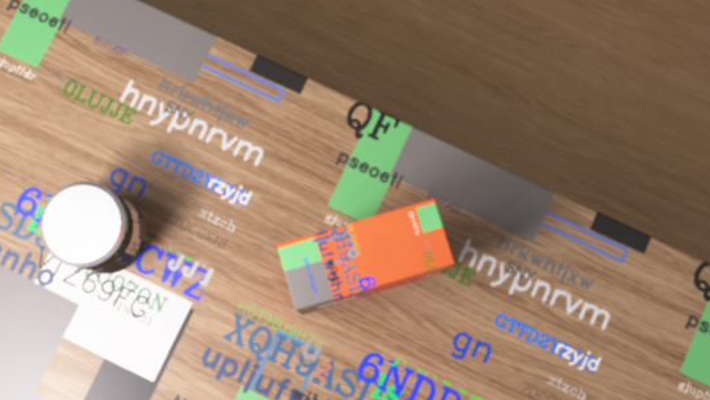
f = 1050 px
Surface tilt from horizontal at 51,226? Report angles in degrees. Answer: 1
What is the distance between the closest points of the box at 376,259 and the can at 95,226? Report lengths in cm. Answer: 13.6
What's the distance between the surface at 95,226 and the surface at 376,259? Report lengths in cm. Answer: 25.6
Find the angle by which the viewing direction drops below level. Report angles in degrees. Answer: 83
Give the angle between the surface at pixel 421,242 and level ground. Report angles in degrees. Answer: 0
